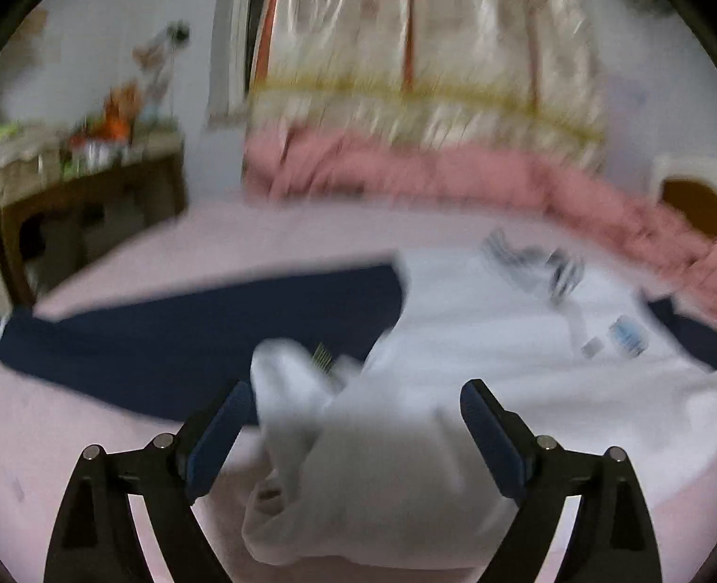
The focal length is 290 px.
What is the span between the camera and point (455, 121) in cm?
84.7

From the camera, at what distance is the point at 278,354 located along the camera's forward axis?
7.78 inches

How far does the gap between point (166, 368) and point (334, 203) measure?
62.1 centimetres

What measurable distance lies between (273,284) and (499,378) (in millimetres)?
238

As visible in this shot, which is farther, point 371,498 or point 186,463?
point 371,498

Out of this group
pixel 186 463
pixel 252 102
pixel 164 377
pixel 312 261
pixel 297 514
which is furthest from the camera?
pixel 252 102

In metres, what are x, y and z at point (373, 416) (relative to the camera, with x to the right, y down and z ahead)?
(0.009, 0.074, 0.160)

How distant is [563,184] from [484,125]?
35.4cm

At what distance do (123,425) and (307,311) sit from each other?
0.606 ft

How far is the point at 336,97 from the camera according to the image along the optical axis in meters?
0.883

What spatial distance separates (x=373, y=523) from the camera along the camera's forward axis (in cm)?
10.0

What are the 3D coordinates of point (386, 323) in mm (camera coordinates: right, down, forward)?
(24, 28, 250)

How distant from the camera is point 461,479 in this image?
0.123 meters

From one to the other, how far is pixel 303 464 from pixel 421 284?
25.1cm

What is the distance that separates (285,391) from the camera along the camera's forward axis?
170 mm

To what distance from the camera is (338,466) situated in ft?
0.416

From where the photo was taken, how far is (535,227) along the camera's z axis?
0.640 m

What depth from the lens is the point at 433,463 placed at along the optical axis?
13.2cm

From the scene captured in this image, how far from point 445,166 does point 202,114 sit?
3.566 ft

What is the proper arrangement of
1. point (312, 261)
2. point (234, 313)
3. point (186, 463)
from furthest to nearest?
point (312, 261), point (234, 313), point (186, 463)

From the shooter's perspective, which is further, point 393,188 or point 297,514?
point 393,188

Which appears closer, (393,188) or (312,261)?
(312,261)

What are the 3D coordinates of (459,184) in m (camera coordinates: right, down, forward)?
(0.279, -0.296, 0.725)
